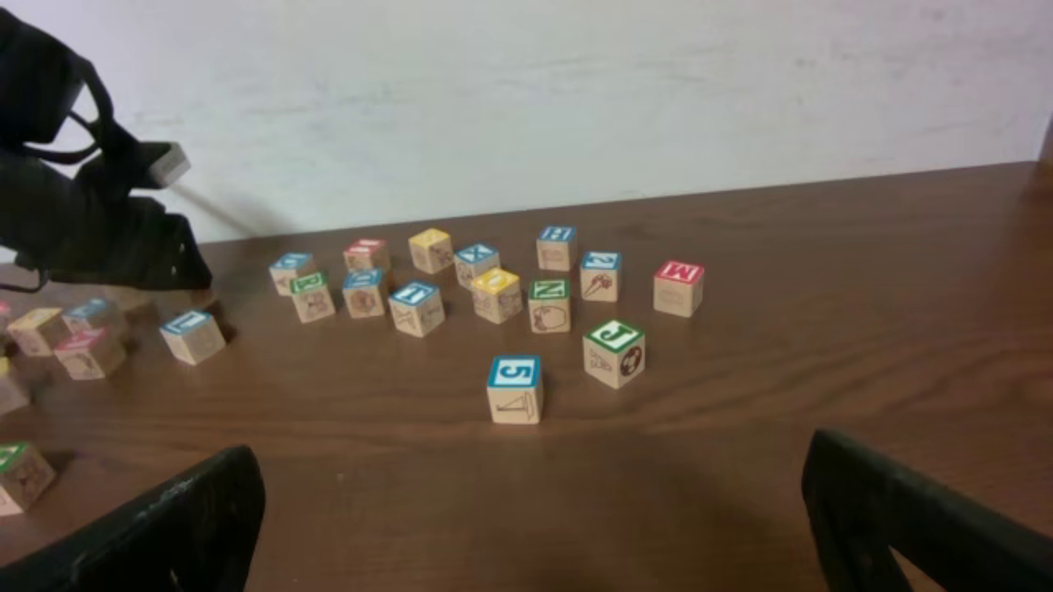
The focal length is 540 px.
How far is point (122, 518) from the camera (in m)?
0.07
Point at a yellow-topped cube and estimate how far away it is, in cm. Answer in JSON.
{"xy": [430, 245], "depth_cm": 49.8}
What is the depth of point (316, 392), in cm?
38.0
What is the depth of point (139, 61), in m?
0.54
